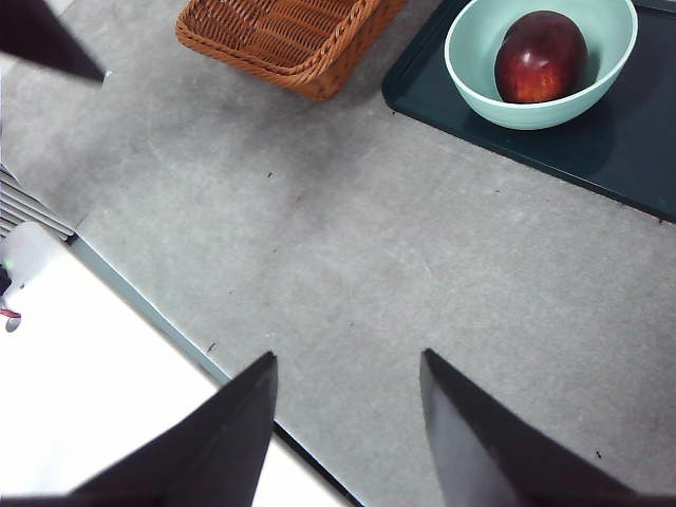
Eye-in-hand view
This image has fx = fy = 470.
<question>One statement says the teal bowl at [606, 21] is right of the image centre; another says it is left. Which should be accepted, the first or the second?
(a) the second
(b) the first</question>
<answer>(b) the first</answer>
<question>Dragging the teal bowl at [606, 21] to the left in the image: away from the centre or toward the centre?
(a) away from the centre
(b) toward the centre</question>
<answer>(b) toward the centre</answer>
